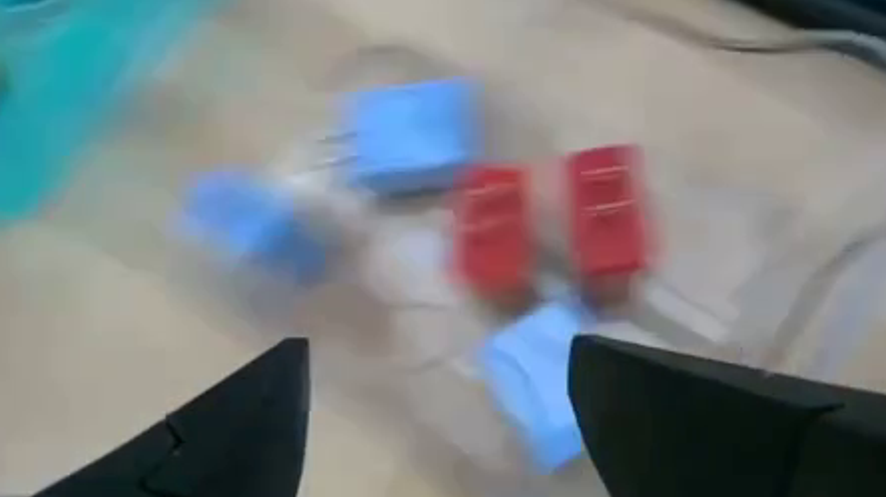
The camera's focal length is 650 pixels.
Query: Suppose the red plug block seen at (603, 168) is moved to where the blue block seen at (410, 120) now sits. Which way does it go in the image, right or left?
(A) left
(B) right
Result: A
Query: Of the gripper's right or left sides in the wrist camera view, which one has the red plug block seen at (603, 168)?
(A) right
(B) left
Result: A
